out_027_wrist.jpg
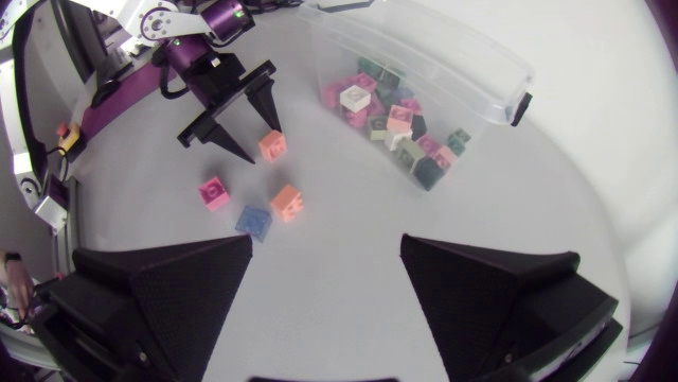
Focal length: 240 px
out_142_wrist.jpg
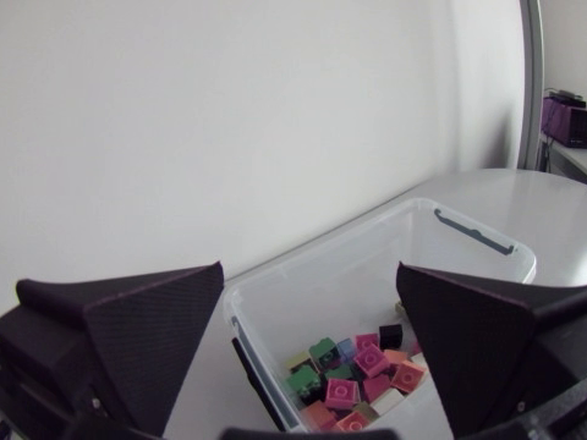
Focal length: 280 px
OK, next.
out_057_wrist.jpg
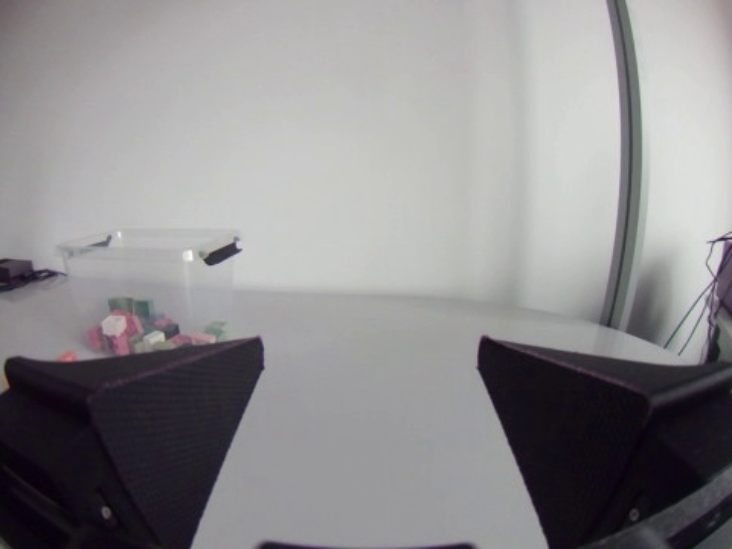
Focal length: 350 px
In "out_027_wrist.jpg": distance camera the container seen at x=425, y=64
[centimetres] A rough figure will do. 17 cm
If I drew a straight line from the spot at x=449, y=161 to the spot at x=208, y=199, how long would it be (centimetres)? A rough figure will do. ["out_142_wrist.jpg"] 76 cm
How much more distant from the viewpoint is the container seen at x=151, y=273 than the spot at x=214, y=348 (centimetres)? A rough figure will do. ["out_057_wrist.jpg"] 30 cm
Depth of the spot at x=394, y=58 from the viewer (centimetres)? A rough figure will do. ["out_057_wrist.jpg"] 69 cm
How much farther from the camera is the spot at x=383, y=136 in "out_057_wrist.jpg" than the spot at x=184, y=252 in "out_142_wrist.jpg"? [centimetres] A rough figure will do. 25 cm
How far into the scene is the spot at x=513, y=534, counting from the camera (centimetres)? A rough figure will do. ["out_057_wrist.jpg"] 20 cm
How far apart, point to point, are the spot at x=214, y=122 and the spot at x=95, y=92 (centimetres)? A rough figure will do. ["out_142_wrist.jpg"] 21 cm
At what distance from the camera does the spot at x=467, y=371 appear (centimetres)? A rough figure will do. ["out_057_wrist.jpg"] 47 cm
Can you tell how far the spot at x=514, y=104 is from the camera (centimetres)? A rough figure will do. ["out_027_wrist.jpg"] 15 cm
